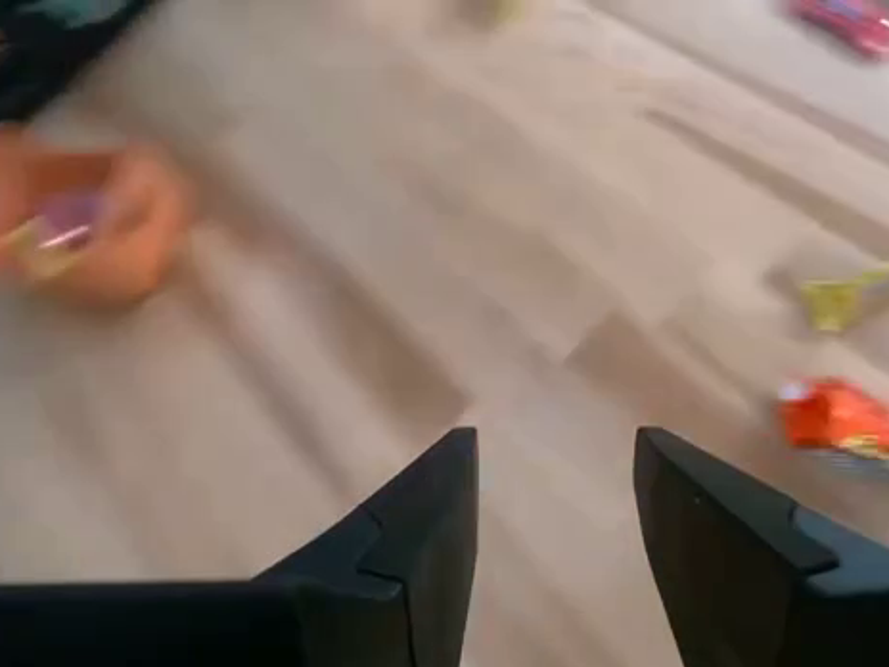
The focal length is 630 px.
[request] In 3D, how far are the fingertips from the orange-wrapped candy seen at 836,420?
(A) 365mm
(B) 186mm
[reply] (B) 186mm
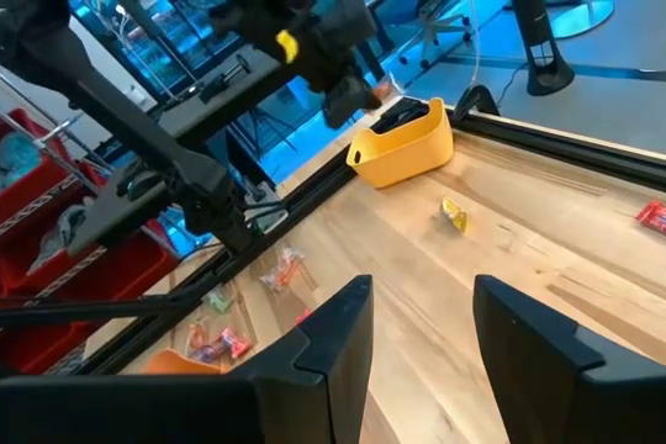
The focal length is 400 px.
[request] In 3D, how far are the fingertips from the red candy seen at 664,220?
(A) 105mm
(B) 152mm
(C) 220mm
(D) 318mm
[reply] (D) 318mm
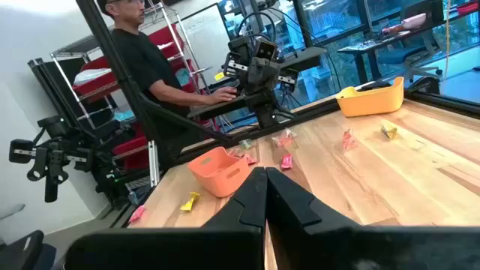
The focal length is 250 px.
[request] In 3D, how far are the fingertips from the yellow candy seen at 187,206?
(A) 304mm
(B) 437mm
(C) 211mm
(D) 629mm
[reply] (B) 437mm
